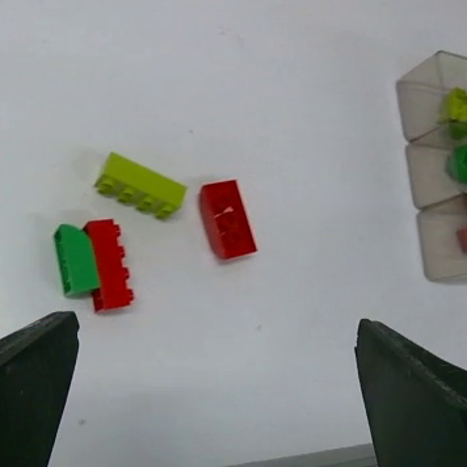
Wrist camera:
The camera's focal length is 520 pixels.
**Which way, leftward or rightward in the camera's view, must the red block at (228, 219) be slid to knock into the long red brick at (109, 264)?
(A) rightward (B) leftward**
(B) leftward

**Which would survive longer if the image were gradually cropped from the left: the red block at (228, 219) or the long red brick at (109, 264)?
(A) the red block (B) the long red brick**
(A) the red block

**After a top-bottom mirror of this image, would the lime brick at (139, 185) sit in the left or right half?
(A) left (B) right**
(A) left

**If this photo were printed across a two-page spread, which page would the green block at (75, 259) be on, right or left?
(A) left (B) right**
(A) left

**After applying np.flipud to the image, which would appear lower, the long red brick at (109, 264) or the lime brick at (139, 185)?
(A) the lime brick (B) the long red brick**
(A) the lime brick

